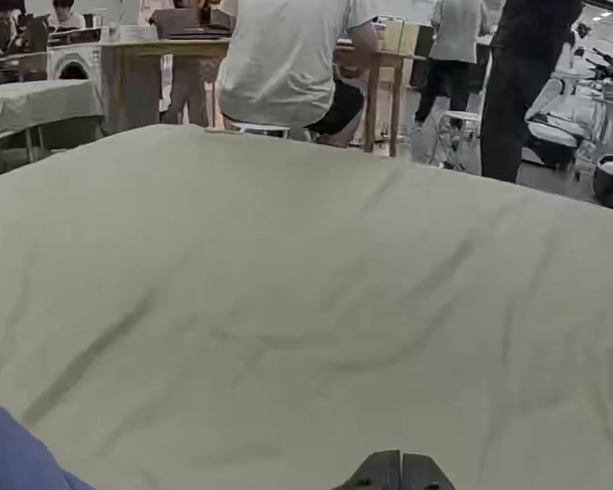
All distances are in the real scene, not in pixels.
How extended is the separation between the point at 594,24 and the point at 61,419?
26.767ft

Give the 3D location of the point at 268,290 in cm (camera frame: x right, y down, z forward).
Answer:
(-4.3, 5.1, 48.1)

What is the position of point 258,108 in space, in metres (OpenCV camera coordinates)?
(-0.177, -0.465, 1.441)

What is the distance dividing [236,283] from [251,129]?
42.53 inches

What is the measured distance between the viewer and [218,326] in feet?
1.38

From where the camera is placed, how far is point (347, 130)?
1.76 metres

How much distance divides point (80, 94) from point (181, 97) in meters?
0.96

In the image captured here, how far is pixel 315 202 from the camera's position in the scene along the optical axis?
2.442 feet

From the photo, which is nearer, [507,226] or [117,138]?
[507,226]

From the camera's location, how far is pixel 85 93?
1896 mm

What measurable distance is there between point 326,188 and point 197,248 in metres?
0.32

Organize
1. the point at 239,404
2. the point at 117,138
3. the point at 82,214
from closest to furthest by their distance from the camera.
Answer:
the point at 239,404 → the point at 82,214 → the point at 117,138

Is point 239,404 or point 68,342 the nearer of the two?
point 239,404

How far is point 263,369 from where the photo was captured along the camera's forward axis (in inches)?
14.38

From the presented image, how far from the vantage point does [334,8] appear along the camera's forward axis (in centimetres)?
131.7

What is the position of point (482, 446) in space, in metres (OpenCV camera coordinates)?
(0.129, 0.156, 0.284)

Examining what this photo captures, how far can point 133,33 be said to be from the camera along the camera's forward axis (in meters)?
2.37

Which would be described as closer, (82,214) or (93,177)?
(82,214)

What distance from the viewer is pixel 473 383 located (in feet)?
1.15

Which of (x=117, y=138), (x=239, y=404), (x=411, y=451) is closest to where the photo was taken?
(x=411, y=451)

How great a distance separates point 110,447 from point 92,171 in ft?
2.43

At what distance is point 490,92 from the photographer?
5.172ft

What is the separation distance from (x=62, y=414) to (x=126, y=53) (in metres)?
2.42
